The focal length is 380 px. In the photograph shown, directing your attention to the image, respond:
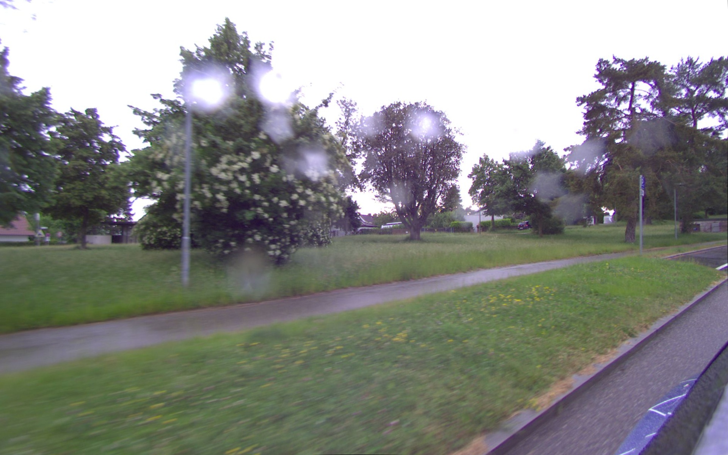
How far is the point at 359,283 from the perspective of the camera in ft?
29.2

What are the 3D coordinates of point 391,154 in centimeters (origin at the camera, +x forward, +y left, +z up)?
(2835, -240, 501)

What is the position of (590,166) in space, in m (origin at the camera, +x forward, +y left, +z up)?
(26.98, -16.62, 3.92)

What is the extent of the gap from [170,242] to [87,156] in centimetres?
989

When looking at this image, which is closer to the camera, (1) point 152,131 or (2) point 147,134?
(1) point 152,131

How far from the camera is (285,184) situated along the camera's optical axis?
381 inches

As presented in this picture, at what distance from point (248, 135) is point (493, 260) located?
30.3ft

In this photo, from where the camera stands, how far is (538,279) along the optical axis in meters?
7.82

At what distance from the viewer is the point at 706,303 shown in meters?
7.00

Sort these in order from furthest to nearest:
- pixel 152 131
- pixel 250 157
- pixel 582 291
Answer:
pixel 152 131, pixel 250 157, pixel 582 291

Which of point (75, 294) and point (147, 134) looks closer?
point (75, 294)

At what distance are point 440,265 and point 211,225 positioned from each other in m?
6.56

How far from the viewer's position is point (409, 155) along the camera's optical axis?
1119 inches

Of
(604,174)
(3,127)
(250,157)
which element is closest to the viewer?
(250,157)

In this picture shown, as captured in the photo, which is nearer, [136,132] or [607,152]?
[136,132]

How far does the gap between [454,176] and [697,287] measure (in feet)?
83.0

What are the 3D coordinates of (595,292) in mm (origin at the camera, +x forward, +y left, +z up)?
(6804, -4276, -1211)

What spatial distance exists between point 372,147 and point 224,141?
866 inches

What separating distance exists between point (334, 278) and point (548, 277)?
4.60 metres

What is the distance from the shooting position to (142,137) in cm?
1488

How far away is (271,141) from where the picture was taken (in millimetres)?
10299

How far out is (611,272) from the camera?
8971 mm

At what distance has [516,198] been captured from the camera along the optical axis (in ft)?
121
